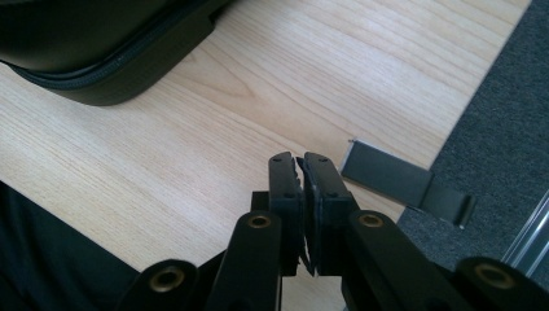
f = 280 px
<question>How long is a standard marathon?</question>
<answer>About 42.2 kilometres</answer>
<question>I need the actual distance from the point at (66, 206) to the dark metal bracket seen at (395, 175), not the on-screen one.</question>
<answer>18.6 cm</answer>
<question>Kindly provide the distance between the point at (361, 97) and the spot seen at (117, 71).</question>
<answer>12.3 cm</answer>
<question>Compute the norm of the vector from the point at (58, 87) to the point at (363, 44).</question>
<answer>15.3 cm</answer>
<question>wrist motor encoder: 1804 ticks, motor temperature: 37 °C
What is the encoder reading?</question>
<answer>The wrist motor encoder reads 1804 ticks.</answer>
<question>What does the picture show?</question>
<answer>A black gripper reaches over a light wood-grain surface with a dark flat object near its edge and a rounded black item in the corner.</answer>
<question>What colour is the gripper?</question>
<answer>The gripper is black.</answer>
<question>Estimate the distance from the camera to the spot seen at (117, 71).</question>
<answer>13.2 cm</answer>
